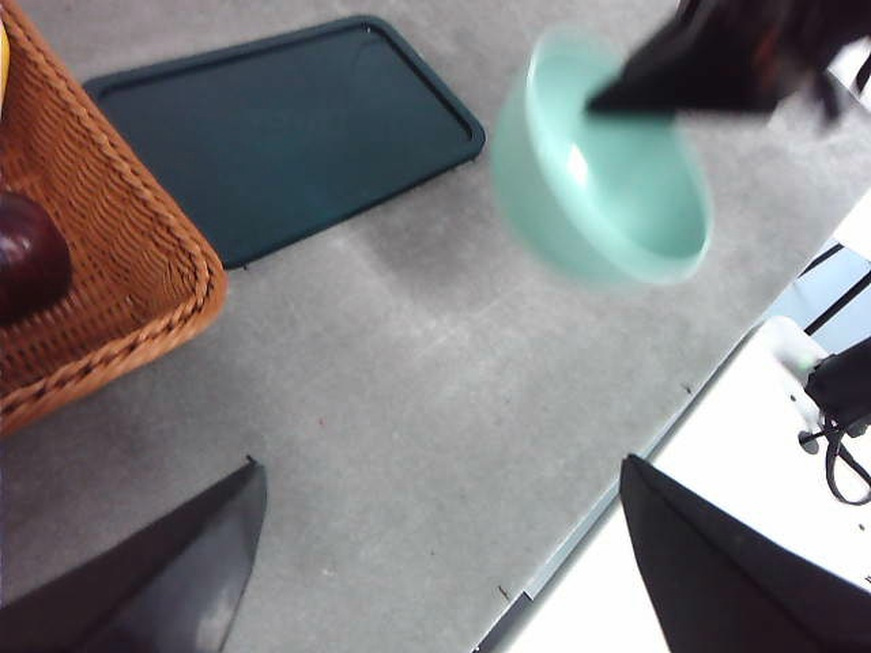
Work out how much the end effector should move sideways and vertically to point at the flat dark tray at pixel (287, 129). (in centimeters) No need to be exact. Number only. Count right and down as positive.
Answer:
[-12, -5]
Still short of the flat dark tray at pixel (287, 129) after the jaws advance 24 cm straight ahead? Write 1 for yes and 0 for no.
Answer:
1
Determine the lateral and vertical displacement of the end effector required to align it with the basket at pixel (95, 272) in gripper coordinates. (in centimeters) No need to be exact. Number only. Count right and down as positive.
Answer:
[-20, 2]
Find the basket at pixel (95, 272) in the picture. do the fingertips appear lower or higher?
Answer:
lower
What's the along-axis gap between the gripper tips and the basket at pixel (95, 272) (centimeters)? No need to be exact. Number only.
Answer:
23
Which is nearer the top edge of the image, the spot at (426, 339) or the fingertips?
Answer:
the spot at (426, 339)
